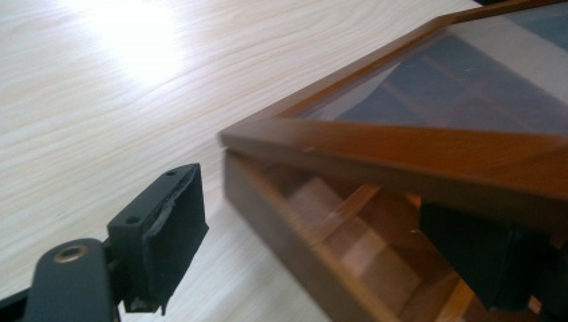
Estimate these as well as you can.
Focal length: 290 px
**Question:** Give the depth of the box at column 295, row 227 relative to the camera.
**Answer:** Roughly 0.141 m

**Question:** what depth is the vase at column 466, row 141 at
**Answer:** Not in view

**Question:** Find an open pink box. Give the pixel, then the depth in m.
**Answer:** No open pink box in view

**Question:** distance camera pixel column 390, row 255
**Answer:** Roughly 0.193 m

